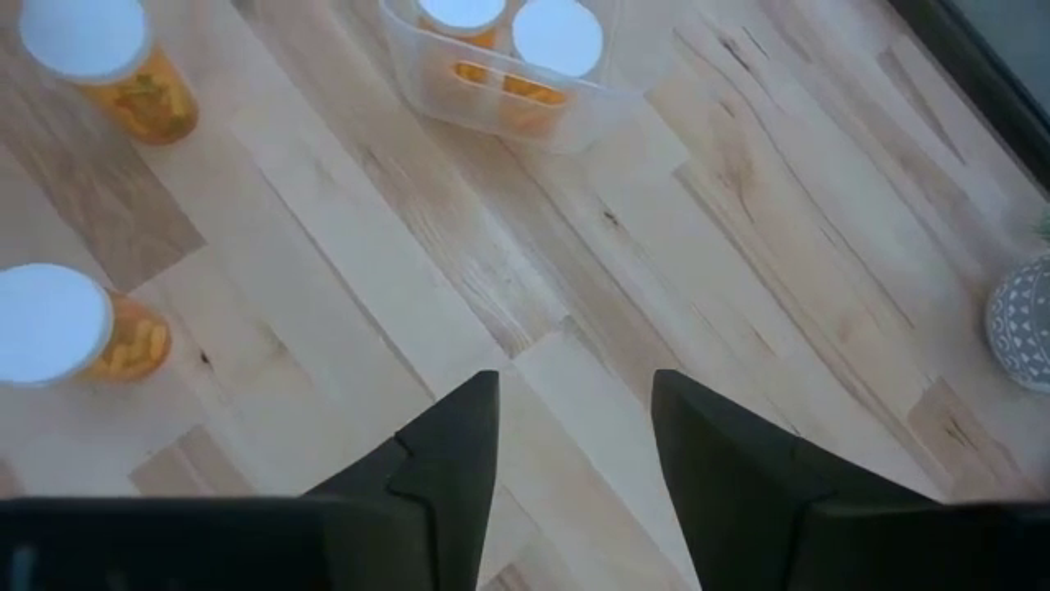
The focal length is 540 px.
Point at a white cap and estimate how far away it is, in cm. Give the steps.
Location: (56, 309)
Edges: (56, 266), (56, 381)
Apparent span = 381 - 266 = 115 px
Actual span ~ 4.4 cm
Distance = focal length * actual span / apparent span = 540 * 4.4 / 115 = 20.7 cm
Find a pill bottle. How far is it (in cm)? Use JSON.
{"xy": [89, 41], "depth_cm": 21.9}
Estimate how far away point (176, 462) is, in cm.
25.3
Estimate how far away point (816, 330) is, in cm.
33.7
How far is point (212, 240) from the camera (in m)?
0.276
